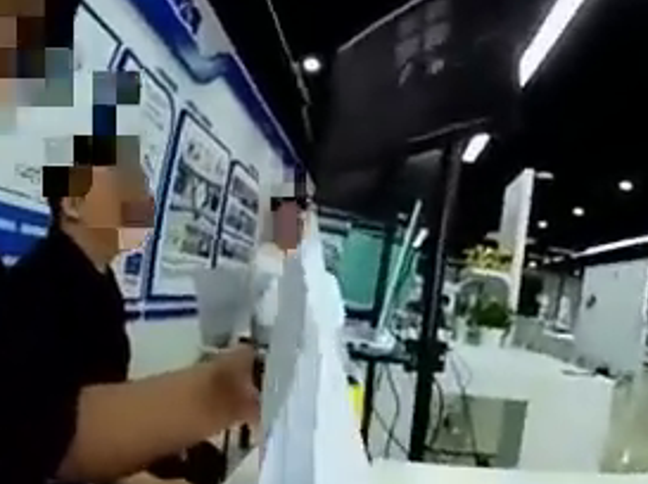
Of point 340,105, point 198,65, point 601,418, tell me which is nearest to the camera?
point 340,105

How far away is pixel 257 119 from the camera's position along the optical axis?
430.1cm

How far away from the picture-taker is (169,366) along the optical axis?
9.793ft

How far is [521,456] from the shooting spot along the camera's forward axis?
1.86 m

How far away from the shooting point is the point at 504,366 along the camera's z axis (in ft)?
7.12

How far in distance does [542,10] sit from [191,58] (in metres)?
2.07

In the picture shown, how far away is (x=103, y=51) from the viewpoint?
76.64 inches

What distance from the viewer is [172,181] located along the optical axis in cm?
288.9

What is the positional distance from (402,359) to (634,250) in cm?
463.8

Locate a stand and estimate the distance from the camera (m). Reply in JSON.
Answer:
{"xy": [442, 240], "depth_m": 0.979}

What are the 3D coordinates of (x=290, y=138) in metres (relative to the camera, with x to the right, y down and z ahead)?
(-0.393, -1.095, 5.306)

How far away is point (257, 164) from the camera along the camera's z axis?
4.49 metres

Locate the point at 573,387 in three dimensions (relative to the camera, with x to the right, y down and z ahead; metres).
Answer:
(1.013, 0.598, 1.810)

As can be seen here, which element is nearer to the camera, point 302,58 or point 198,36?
point 198,36

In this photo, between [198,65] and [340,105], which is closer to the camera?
[340,105]

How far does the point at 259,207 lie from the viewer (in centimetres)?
474.0

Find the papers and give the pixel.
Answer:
(297, 411)

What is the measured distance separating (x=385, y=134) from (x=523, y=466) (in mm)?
1607

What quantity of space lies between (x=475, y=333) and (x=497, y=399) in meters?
1.29
